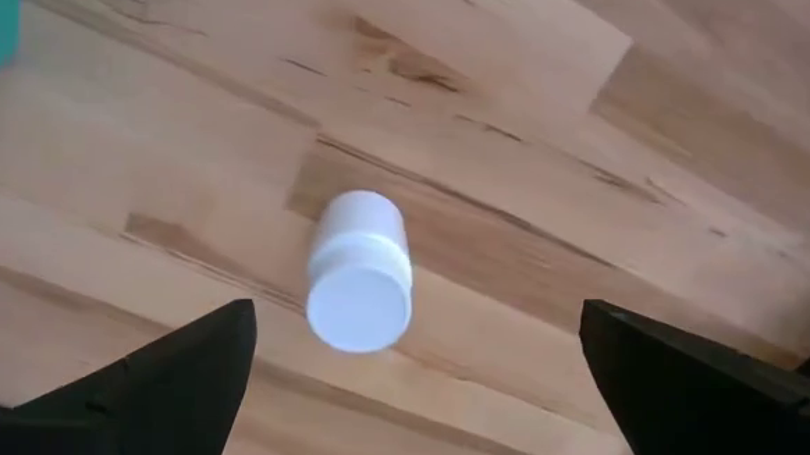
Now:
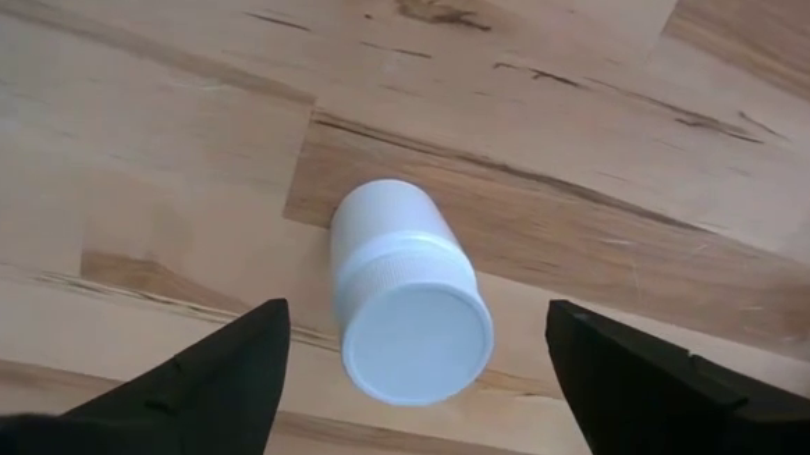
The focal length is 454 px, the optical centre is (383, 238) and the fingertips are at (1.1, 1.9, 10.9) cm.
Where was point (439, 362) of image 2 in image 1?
[371, 323]
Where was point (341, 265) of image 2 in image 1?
[317, 248]
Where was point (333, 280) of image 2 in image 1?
[309, 259]
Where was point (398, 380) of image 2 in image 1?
[341, 330]
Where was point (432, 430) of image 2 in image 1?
[380, 396]
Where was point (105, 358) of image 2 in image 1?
[132, 296]
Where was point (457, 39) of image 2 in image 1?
[432, 95]
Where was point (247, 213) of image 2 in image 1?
[255, 201]
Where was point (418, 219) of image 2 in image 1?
[379, 223]
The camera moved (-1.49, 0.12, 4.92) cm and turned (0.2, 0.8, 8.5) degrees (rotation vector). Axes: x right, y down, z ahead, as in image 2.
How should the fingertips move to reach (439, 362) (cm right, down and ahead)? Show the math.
Match in image 1: (371, 323)
Lens distortion: small
Without the rotation = (371, 323) rotated by (-0.2, -0.8, -8.5) degrees = (377, 326)
Disparity in x = 377 - 439 = -62 px
Pixels from centre = 377 - 383 = -6 px
Depth = (focal length × move right - pixels from centre × move ahead) / disparity = (454 × (-1.49) - (-6) × 4.92) / (-62) = (-676.46 - (-29.52)) / (-62) = -646.94 / (-62) = 10.4 cm
Right of the camera = (x - centre x) × depth / focal length = (439 - 383) × 10.4 / 454 = 1.3 cm
Down from the camera = (y - centre y) × depth / focal length = (362 - 238) × 10.4 / 454 = 2.8 cm
From the fingertips = (right, down, depth) - fingertips = (1.3, 2.8, 10.4) - (1.1, 1.9, 10.9) = (0.2, 0.9, -0.5) cm
Between the fingers? yes
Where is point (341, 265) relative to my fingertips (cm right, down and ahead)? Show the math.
Match in image 1: (317, 248)
Lens distortion: small
Without the rotation = (317, 248) rotated by (-0.2, -0.8, -8.5) degrees = (313, 260)
Disparity in x = 313 - 341 = -28 px
Pixels from centre = 313 - 383 = -70 px
Depth = (focal length × move right - pixels from centre × move ahead) / disparity = (454 × (-1.49) - (-70) × 4.92) / (-28) = (-676.46 - (-344.4)) / (-28) = -332.06 / (-28) = 11.9 cm
Right of the camera = (x - centre x) × depth / focal length = (341 - 383) × 11.9 / 454 = -1.1 cm
Down from the camera = (y - centre y) × depth / focal length = (265 - 238) × 11.9 / 454 = 0.7 cm
From the fingertips = (right, down, depth) - fingertips = (-1.1, 0.7, 11.9) - (1.1, 1.9, 10.9) = (-2.2, -1.2, 1.0) cm
Between the fingers? maybe
